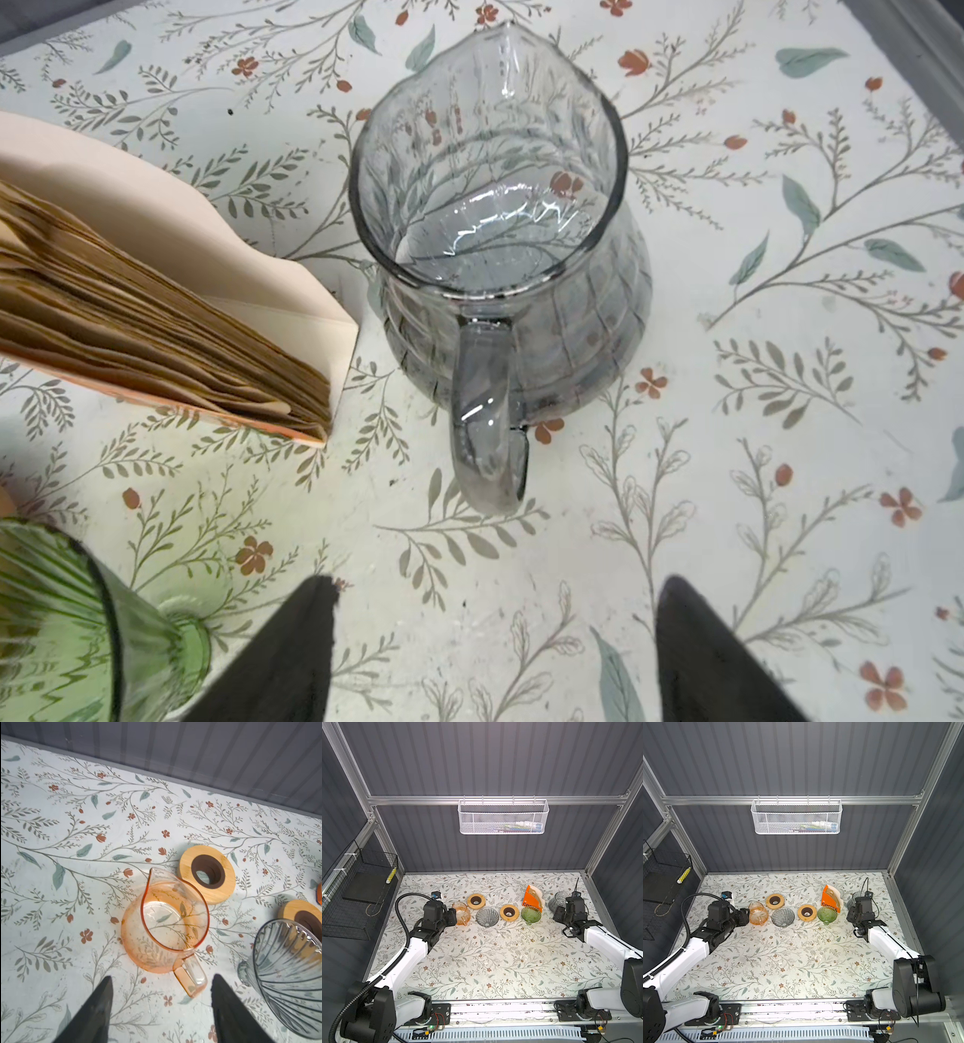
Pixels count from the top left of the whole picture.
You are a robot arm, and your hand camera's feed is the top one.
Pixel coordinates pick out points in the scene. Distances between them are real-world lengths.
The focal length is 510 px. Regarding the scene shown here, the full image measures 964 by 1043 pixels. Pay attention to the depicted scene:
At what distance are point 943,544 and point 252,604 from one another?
25.3 cm

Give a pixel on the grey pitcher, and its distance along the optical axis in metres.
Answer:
(503, 227), 0.234 metres

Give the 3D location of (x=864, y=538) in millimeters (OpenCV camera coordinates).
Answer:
(135, 58, 181)

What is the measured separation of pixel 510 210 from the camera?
235 mm

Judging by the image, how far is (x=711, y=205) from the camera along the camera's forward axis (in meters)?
0.221

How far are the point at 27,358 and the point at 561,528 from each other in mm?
177

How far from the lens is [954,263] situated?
0.650 feet

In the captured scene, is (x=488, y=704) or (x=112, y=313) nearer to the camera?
(x=112, y=313)

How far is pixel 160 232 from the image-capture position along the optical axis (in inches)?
7.23

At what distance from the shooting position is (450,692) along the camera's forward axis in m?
0.191

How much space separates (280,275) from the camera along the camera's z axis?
0.202 meters

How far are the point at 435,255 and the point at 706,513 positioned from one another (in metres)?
0.151

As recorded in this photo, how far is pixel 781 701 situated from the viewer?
0.224 feet

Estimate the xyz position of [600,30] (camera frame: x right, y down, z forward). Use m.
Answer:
(0.062, -0.165, 0.254)

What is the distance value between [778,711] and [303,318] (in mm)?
213

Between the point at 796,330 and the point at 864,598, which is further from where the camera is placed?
the point at 796,330

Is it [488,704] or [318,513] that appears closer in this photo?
[488,704]

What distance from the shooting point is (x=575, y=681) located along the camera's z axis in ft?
0.610
